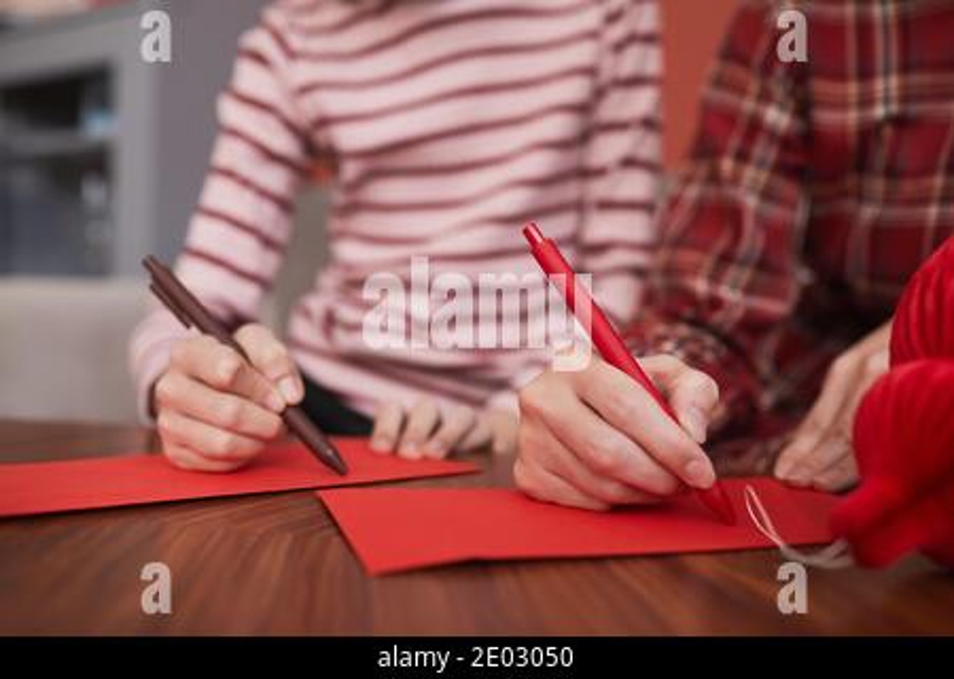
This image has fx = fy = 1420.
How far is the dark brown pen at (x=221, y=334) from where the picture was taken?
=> approximately 62.9 cm
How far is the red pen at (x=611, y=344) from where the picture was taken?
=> approximately 52.6 cm
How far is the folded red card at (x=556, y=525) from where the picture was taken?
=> approximately 52.0 cm
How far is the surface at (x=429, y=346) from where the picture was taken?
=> approximately 89.0 cm
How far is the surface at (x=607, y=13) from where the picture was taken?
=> approximately 91.8 cm
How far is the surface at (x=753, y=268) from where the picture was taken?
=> approximately 82.1 cm
